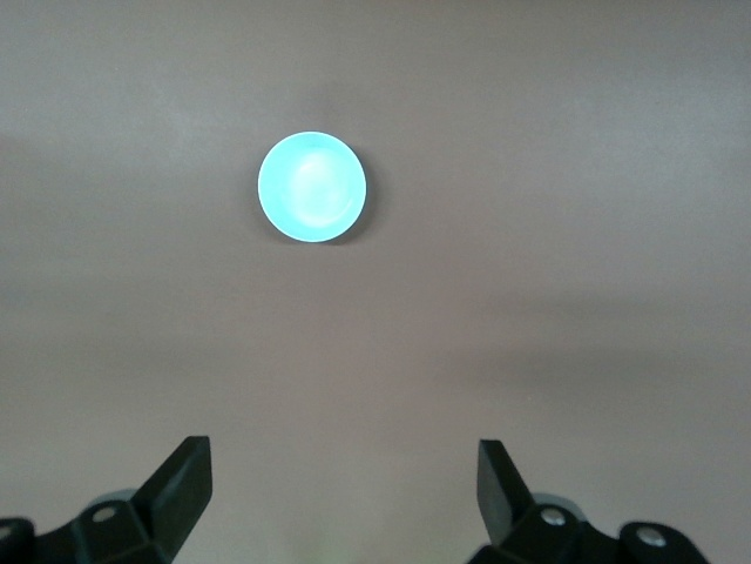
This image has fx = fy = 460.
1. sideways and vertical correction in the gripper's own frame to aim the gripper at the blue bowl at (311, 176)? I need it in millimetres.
64 mm to the left, 141 mm up
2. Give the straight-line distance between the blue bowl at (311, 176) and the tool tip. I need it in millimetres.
419 mm
